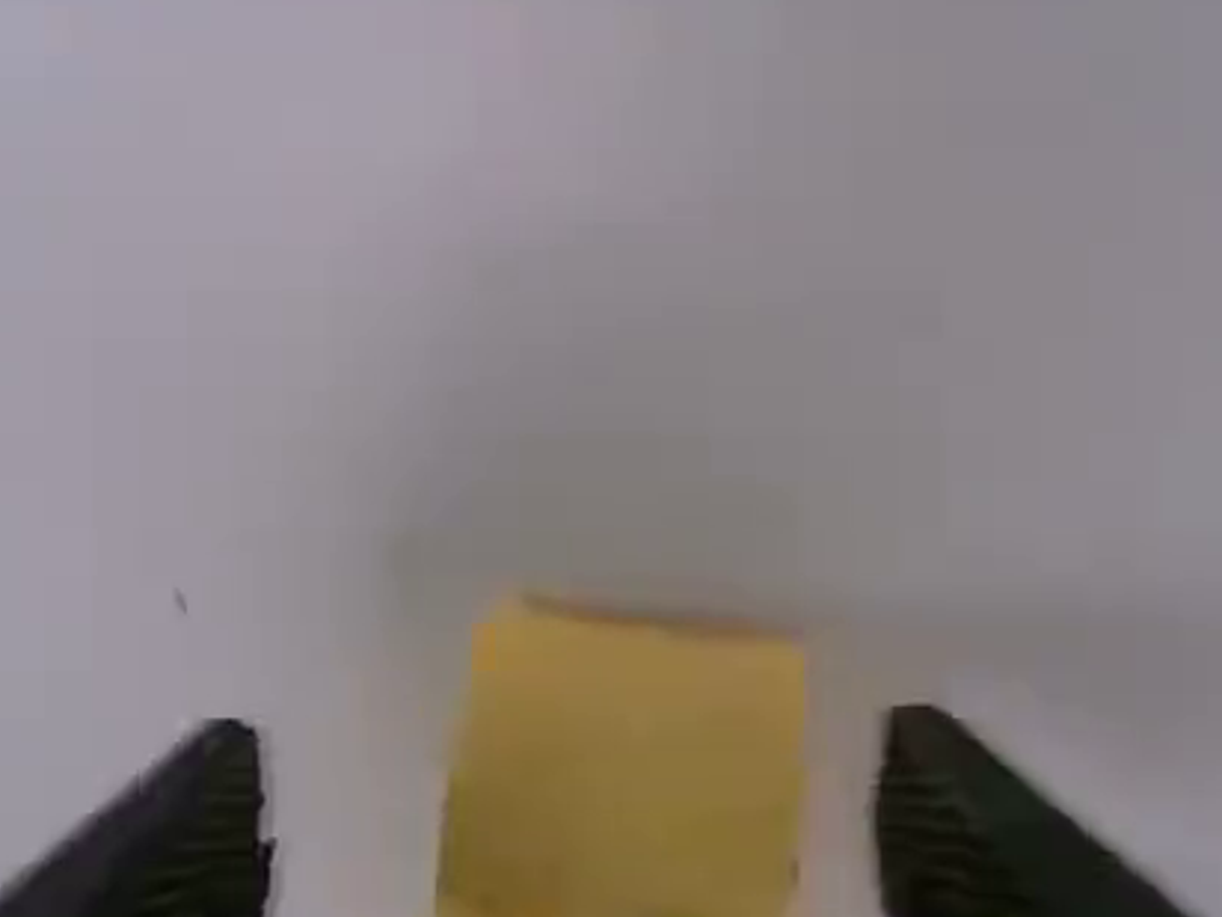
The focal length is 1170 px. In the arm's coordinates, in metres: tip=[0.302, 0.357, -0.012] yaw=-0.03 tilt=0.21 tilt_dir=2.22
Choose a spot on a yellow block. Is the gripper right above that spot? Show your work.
Yellow block: at (627, 787)
Where the gripper would land: (583, 757)
Gap right in the picture: about 0.003 m
Gap up in the picture: about -0.003 m
Picture right, in the arm's axes = (cos(yaw), sin(yaw)) = (cos(-0.03), sin(-0.03)) = (1.000, -0.030)
Picture up, in the arm's axes = (-sin(yaw), cos(yaw)) = (0.030, 1.000)
Move = gap right * picture right + gap up * picture up = 0.003 * (1.000, -0.030) + (-0.003) * (0.030, 1.000) = (0.003, -0.003) m
Goal = tip + move = (0.302, 0.357) + (0.003, -0.003) = (0.305, 0.354) m
Distance to move = sqrt(0.003^2 + (-0.003)^2) = 0.004 m
Lined up (within 0.02 m)? 0.004 < 0.02, so yes
